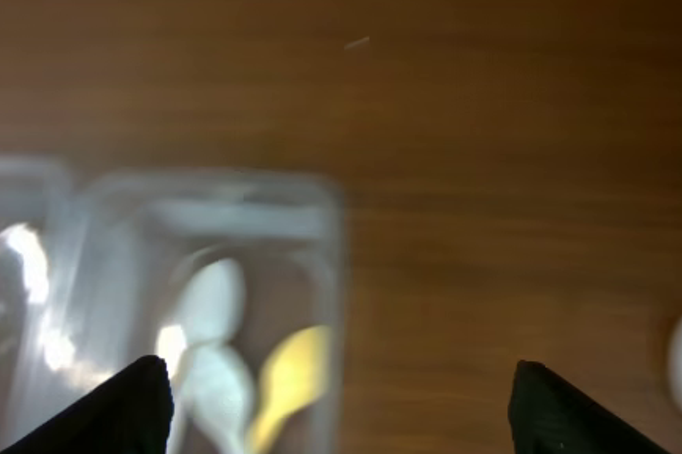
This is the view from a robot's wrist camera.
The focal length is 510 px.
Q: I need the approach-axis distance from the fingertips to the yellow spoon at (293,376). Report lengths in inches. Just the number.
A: 6.3
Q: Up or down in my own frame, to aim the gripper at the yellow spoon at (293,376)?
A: down
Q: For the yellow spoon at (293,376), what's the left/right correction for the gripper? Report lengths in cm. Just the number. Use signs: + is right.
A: -2.9
